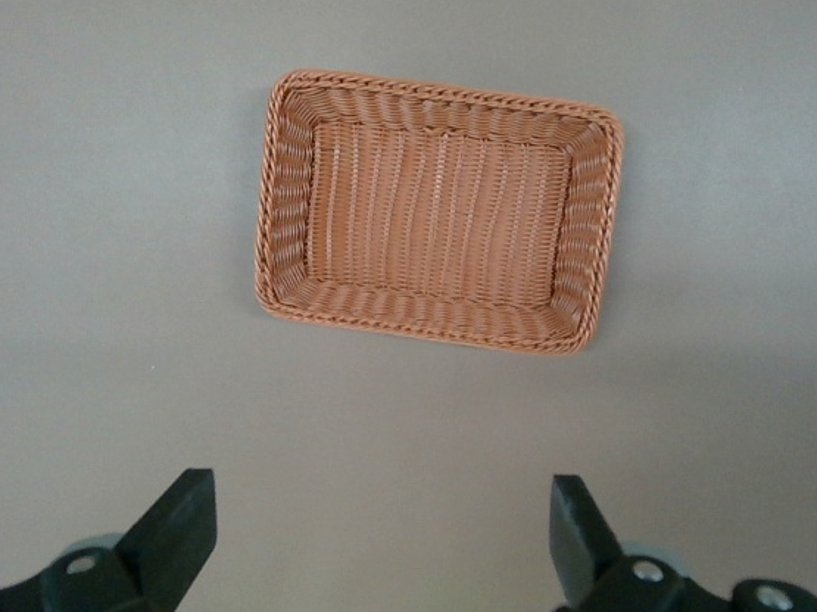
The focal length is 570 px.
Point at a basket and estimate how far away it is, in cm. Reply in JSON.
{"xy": [433, 211], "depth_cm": 61.6}
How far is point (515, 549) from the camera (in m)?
0.665
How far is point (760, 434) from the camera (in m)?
0.635
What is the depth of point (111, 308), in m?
0.647
